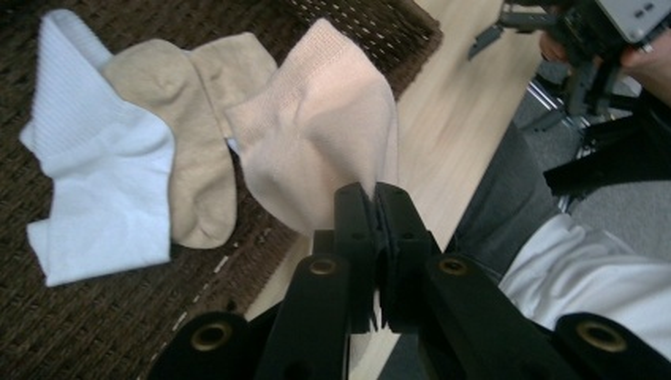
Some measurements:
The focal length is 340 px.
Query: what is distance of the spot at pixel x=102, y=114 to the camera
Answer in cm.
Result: Close to 24.7 cm.
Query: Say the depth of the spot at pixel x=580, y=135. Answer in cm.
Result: Roughly 135.9 cm from the viewpoint.
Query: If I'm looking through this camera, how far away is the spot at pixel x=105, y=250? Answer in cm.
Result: The camera is 24.9 cm from the spot at pixel x=105, y=250.
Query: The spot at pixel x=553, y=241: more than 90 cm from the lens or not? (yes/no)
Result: no
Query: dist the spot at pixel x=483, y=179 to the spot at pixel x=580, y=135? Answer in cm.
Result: I'd say 119.2 cm.
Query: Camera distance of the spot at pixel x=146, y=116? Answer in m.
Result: That's 0.257 m.
